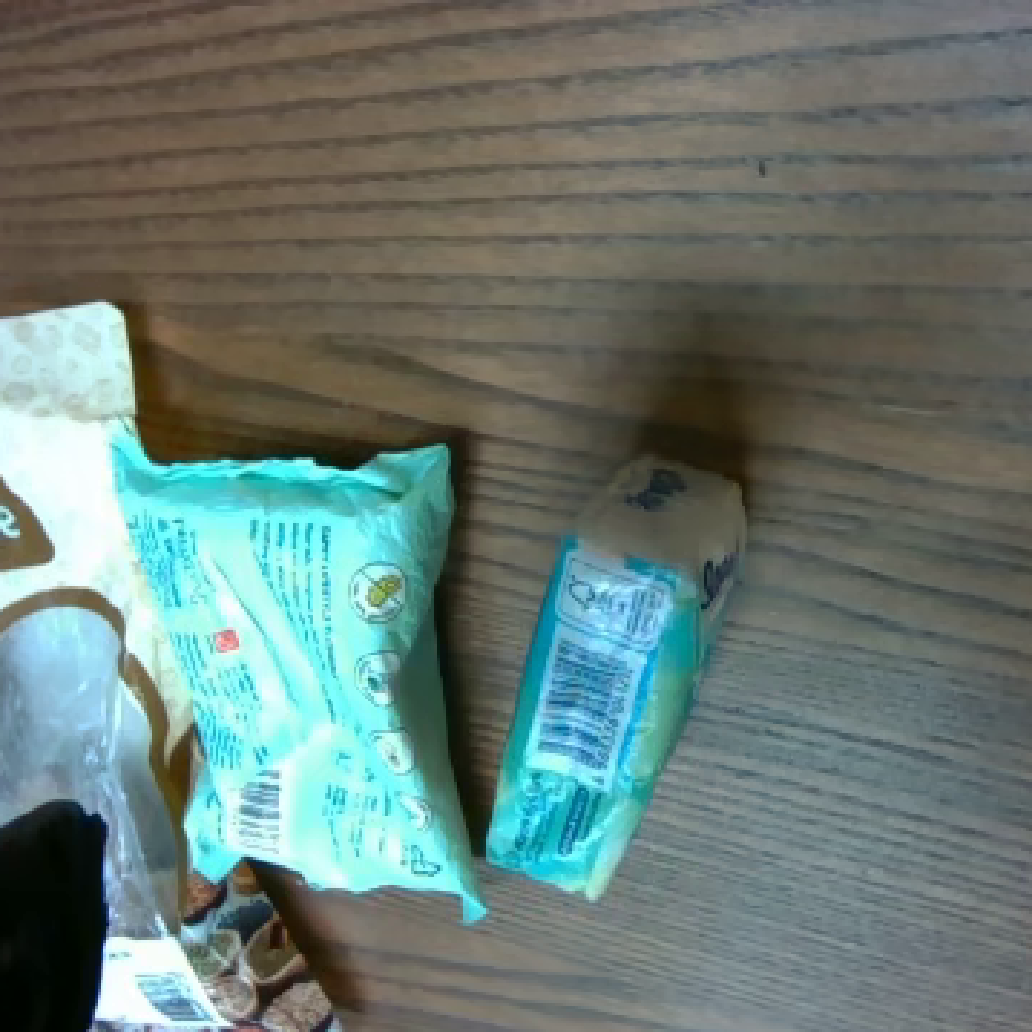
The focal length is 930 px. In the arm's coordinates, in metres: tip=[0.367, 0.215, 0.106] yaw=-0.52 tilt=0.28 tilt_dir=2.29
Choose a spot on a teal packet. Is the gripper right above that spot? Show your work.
Teal packet: pixel (648, 564)
Going straight down, the gripper lands at: (699, 604)
Gap right in the picture ≈ -0.008 m
Gap up in the picture ≈ 0.007 m
Picture right, in the arm's axes = (cos(yaw), sin(yaw)) = (cos(-0.52), sin(-0.52)) = (0.868, -0.497)
Picture up, in the arm's axes = (-sin(yaw), cos(yaw)) = (0.497, 0.868)
Move = gap right × picture right + gap up × picture up = -0.008 × (0.868, -0.497) + 0.007 × (0.497, 0.868) = (-0.003, 0.010) m
Target = tip + move = (0.367, 0.215) + (-0.003, 0.010) = (0.364, 0.225) m
Length of the move = √((-0.003)² + 0.010²) = 0.010 m
Lined up (within 0.02 m)? 0.010 < 0.02, so yes
